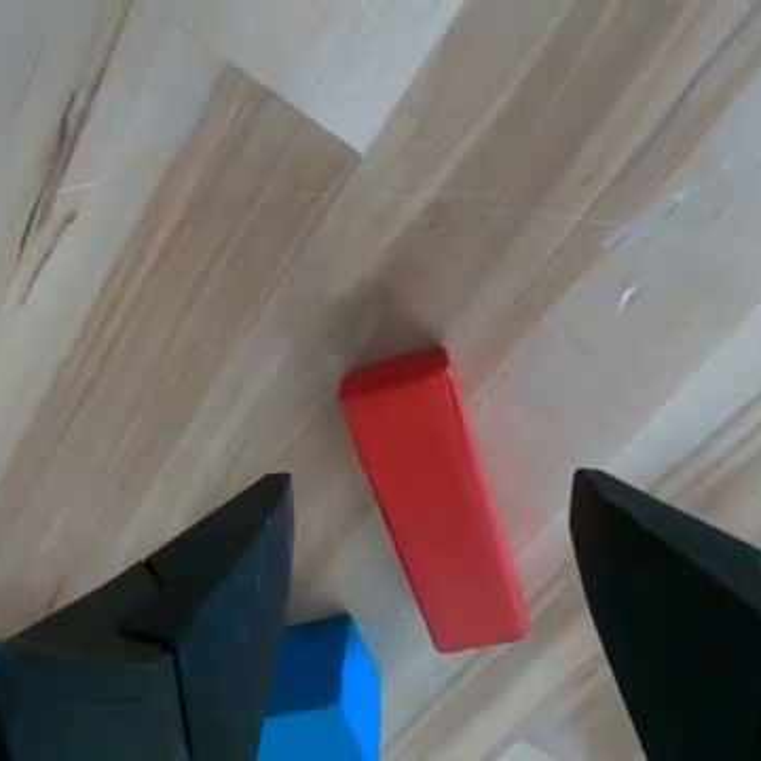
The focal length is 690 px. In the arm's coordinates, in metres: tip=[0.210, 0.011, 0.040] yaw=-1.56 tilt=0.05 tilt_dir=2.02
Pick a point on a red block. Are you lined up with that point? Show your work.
Red block: at (400, 394)
Where the gripper would land: (431, 404)
Offset right in the image ≈ -0.006 m
Offset up in the image ≈ 0.003 m
Image right, in the arm's axes = (cos(yaw), sin(yaw)) = (cos(-1.56), sin(-1.56)) = (0.011, -1.000)
Image up, in the arm's axes = (-sin(yaw), cos(yaw)) = (1.000, 0.011)
Move = offset right * image right + offset up * image up = -0.006 * (0.011, -1.000) + 0.003 * (1.000, 0.011) = (0.003, 0.006) m
Goal = tip + move = (0.210, 0.011) + (0.003, 0.006) = (0.213, 0.017) m
Distance to move = sqrt(0.003^2 + 0.006^2) = 0.007 m
Lined up (within 0.02 m)? 0.007 < 0.02, so yes
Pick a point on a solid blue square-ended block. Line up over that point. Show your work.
Solid blue square-ended block: at (322, 726)
Where the gripper would land: (431, 404)
Offset right in the image ≈ -0.024 m
Offset up in the image ≈ -0.082 m
Image right, in the arm's axes = (cos(yaw), sin(yaw)) = (cos(-1.56), sin(-1.56)) = (0.011, -1.000)
Image up, in the arm's axes = (-sin(yaw), cos(yaw)) = (1.000, 0.011)
Move = offset right * image right + offset up * image up = -0.024 * (0.011, -1.000) + (-0.082) * (1.000, 0.011) = (-0.082, 0.023) m
Goal = tip + move = (0.210, 0.011) + (-0.082, 0.023) = (0.128, 0.034) m
Distance to move = sqrt((-0.082)^2 + 0.023^2) = 0.085 m
Lined up to begin with (within 0.02 m)? 0.085 >= 0.02, so no
